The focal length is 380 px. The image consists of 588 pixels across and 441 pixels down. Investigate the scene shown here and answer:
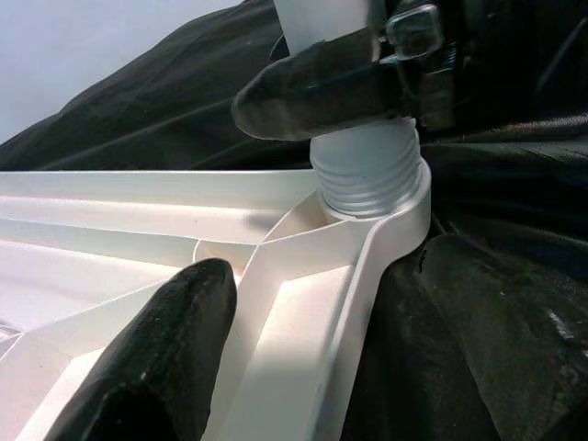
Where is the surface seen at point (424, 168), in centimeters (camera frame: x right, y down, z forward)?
(5.4, -2.2, 16.1)

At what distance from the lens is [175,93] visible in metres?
0.38

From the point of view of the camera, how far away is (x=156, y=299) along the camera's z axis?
7.4cm

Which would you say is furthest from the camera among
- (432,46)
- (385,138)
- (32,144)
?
(32,144)

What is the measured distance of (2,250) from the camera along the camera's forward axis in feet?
0.95

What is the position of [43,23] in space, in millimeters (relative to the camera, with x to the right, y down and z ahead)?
(-304, -234, 445)

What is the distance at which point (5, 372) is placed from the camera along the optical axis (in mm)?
172

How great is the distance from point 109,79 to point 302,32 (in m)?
0.43

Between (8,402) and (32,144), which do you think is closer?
(8,402)

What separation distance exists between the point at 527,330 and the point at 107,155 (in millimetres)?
353

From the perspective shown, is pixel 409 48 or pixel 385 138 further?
pixel 385 138

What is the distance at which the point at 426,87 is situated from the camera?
0.10 meters

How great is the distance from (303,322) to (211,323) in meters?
0.08

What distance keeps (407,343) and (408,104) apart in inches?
3.57

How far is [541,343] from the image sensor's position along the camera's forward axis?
0.06m

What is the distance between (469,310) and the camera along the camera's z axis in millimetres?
81

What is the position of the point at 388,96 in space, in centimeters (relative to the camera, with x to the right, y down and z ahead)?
(2.4, -3.3, 10.1)

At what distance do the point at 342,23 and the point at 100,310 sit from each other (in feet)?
0.52

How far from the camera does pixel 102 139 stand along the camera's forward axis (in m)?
0.36

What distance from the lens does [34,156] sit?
0.37m

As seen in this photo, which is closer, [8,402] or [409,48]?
[409,48]

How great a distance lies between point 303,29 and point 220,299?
0.280 feet

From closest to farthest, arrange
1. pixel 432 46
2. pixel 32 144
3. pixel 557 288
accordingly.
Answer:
pixel 557 288
pixel 432 46
pixel 32 144
